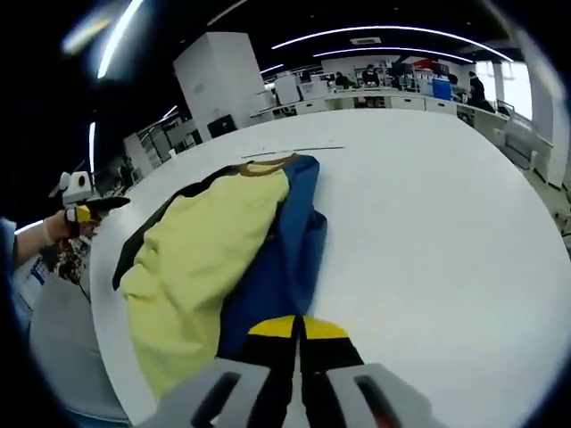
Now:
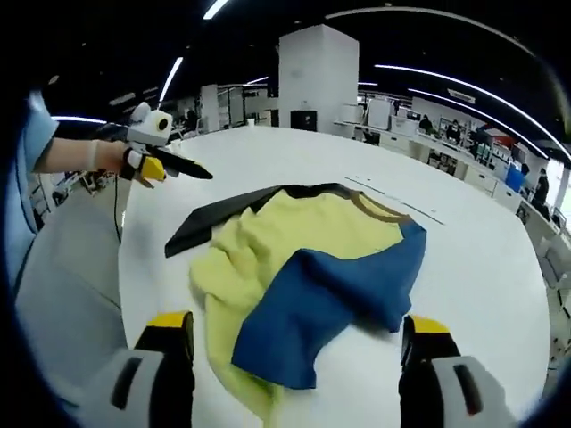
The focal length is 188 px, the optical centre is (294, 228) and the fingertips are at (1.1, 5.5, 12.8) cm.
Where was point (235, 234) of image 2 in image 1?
[145, 245]
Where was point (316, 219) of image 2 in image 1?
[207, 204]
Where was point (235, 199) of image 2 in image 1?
[148, 220]
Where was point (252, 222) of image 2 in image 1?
[153, 230]
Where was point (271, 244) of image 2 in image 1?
[166, 239]
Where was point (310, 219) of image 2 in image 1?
[201, 207]
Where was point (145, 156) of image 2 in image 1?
[76, 207]
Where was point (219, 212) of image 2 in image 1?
[139, 236]
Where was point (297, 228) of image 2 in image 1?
[190, 219]
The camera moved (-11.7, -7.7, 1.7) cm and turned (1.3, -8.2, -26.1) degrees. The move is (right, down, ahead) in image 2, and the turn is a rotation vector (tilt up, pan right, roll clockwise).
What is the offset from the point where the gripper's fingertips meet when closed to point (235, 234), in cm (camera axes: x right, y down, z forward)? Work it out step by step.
Match in image 1: (145, 245)
Lens distortion: too large to triangulate
Estimated depth ≈ 26.3 cm
Right of the camera ≈ -8.5 cm
Down from the camera ≈ 0.9 cm
From the fingertips = (right, down, depth) - fingertips = (-8.5, 0.9, 26.3) - (1.1, 5.5, 12.8) = (-9.6, -4.6, 13.5) cm
Is that point where the fingertips would close? no
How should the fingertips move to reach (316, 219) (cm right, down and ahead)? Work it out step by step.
Match in image 1: (207, 204)
Lens distortion: too large to triangulate
Estimated depth ≈ 31.3 cm
Right of the camera = (x - centre x) × depth / focal length = (316 - 294) × 31.3 / 188 = 3.7 cm
Down from the camera = (y - centre y) × depth / focal length = (219 - 228) × 31.3 / 188 = -1.5 cm
From the fingertips = (right, down, depth) - fingertips = (3.7, -1.5, 31.3) - (1.1, 5.5, 12.8) = (2.6, -7.0, 18.5) cm
Is that point where the fingertips would close? no
